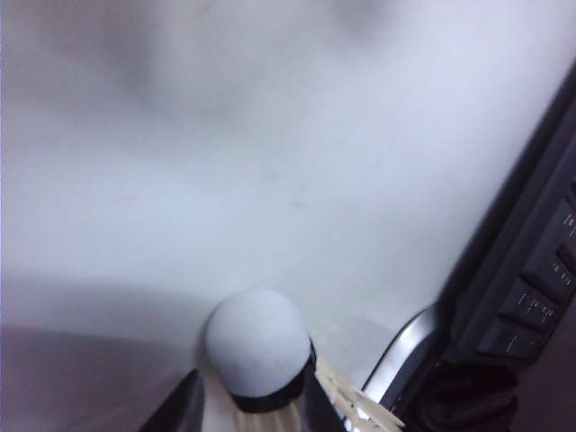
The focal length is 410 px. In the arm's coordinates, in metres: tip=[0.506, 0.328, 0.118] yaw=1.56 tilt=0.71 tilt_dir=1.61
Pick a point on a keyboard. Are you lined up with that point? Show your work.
Keyboard: pixel (531, 288)
Going straight down, the gripper lands at: (224, 340)
Error right in the image ≈ 0.136 m
Error up in the image ≈ -0.037 m, ignoring height (the point only appears above the landing spot because of the viewpoint)
Image right, in the arm's axes = (cos(yaw), sin(yaw)) = (cos(1.56), sin(1.56)) = (0.011, 1.000)
Image up, in the arm's axes = (-sin(yaw), cos(yaw)) = (-1.000, 0.011)
Move = error right * image right + error up * image up = 0.136 * (0.011, 1.000) + (-0.037) * (-1.000, 0.011) = (0.038, 0.136) m
New position = tip + move = (0.506, 0.328) + (0.038, 0.136) = (0.544, 0.464) m
Length of the move = sqrt(0.038^2 + 0.136^2) = 0.141 m
Lined up (within 0.02 m)? 0.141 >= 0.02, so no
